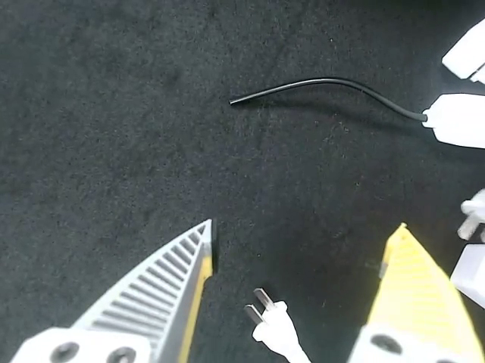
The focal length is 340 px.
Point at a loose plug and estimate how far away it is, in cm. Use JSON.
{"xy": [274, 326], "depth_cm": 18.4}
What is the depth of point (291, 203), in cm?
20.8
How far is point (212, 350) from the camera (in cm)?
19.0
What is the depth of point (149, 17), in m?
0.220
